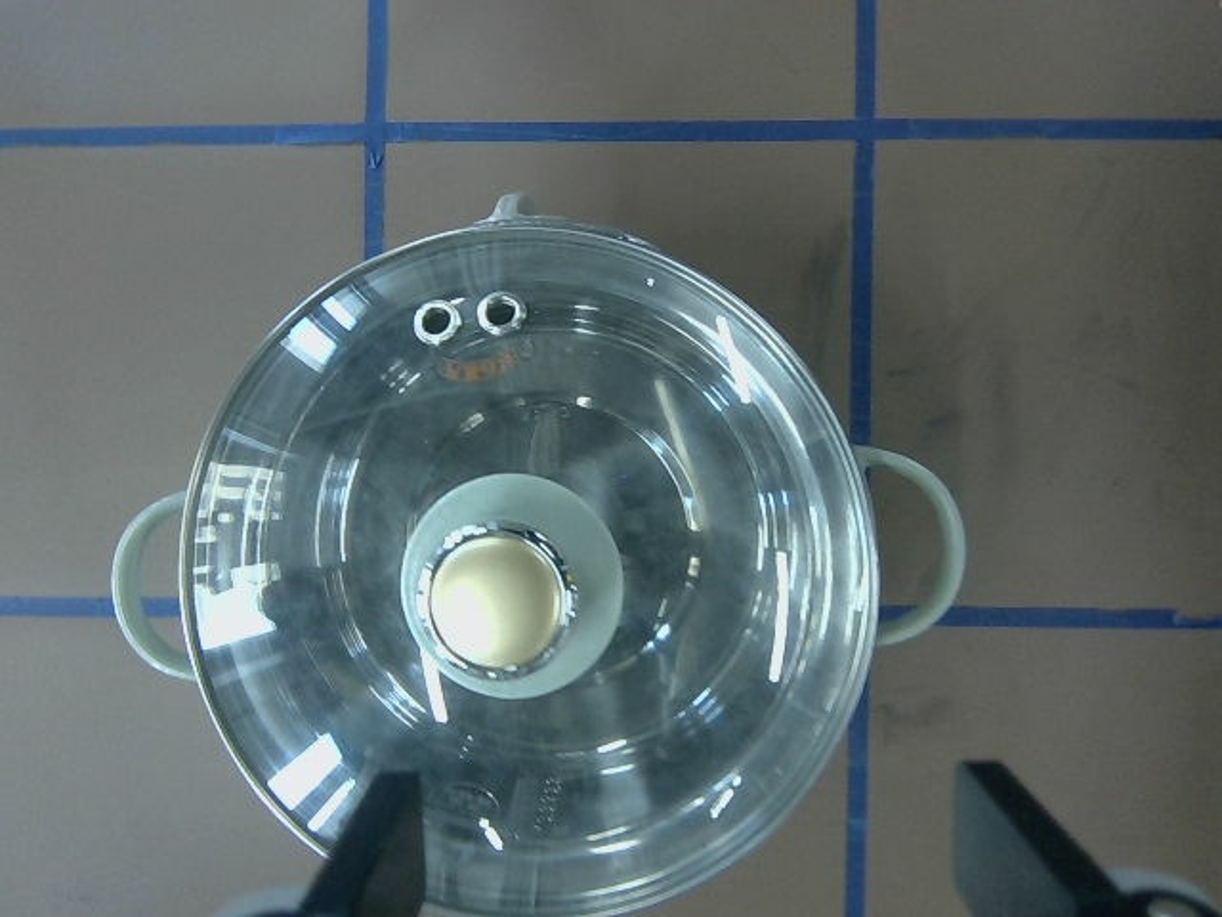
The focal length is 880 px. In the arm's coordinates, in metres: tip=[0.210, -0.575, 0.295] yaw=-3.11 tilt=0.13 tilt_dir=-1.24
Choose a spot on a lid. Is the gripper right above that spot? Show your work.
Lid: at (527, 545)
Going straight down, the gripper lands at: (665, 605)
Error right in the picture ≈ -0.041 m
Error up in the picture ≈ 0.037 m
Picture right, in the arm's axes = (cos(yaw), sin(yaw)) = (cos(-3.11), sin(-3.11)) = (-1.000, -0.032)
Picture up, in the arm's axes = (-sin(yaw), cos(yaw)) = (0.032, -1.000)
Move = error right · picture right + error up · picture up = -0.041 · (-1.000, -0.032) + 0.037 · (0.032, -1.000) = (0.042, -0.036) m
Goal = tip + move = (0.210, -0.575) + (0.042, -0.036) = (0.252, -0.611) m
Length of the move = √(0.042² + (-0.036)²) = 0.055 m
Lined up (within 0.02 m)? 0.055 ≥ 0.02, so no
